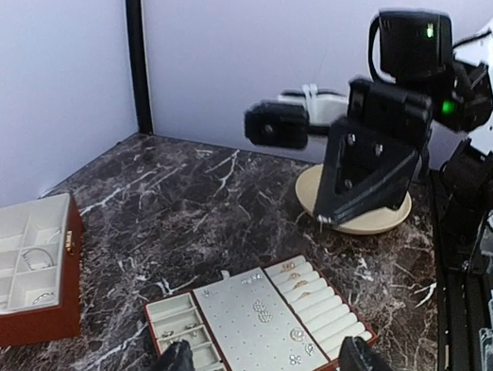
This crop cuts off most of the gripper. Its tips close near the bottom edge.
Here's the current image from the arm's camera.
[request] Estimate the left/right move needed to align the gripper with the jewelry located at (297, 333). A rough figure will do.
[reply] 3cm to the right
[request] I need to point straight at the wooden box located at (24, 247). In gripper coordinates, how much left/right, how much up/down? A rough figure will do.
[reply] 34cm to the left / 15cm down
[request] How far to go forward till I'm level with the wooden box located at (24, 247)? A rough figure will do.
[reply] 24cm
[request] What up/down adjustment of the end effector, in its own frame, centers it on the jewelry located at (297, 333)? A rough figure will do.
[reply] 18cm down
